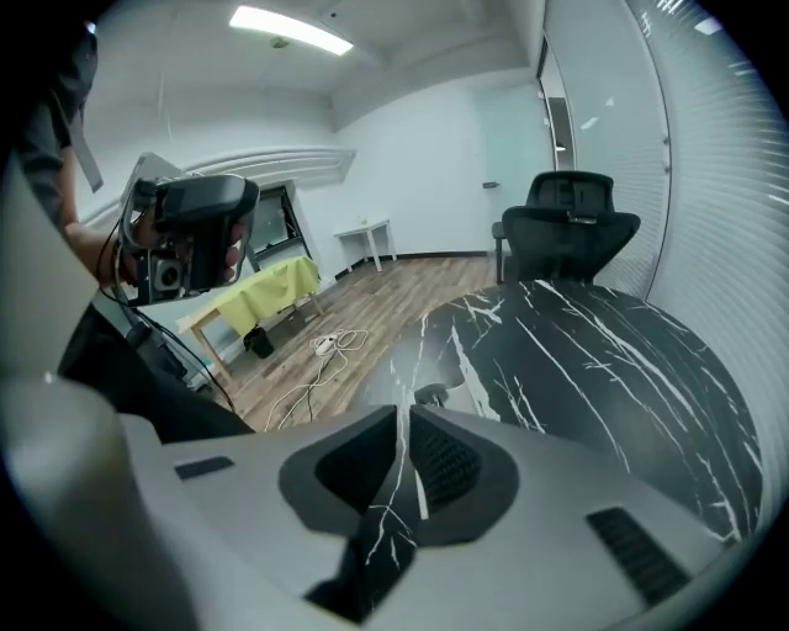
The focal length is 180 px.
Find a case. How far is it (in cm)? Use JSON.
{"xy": [433, 394], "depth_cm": 25.3}
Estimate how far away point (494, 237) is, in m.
0.961
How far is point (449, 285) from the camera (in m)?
2.091
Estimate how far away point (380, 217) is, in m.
3.011
